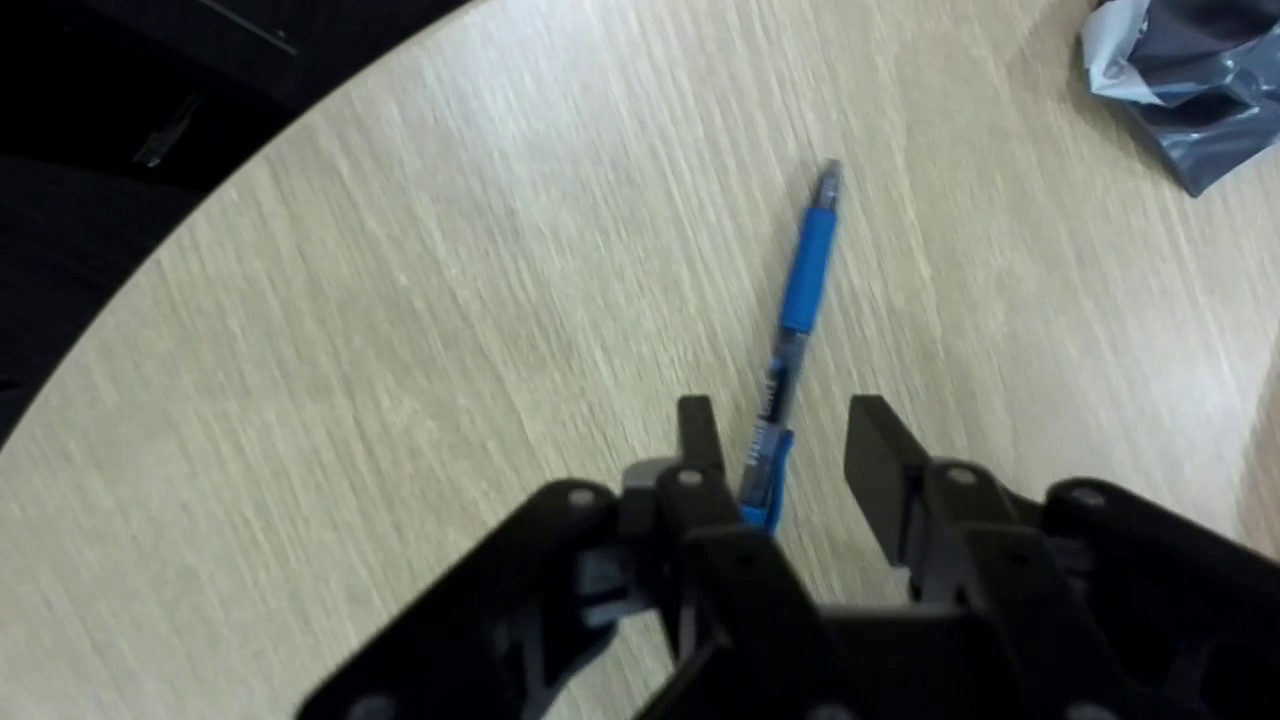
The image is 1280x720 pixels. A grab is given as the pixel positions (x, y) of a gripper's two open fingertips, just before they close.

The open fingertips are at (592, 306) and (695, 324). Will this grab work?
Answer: No

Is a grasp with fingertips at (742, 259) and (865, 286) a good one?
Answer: Yes

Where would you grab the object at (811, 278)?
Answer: [[738, 329], [838, 346]]

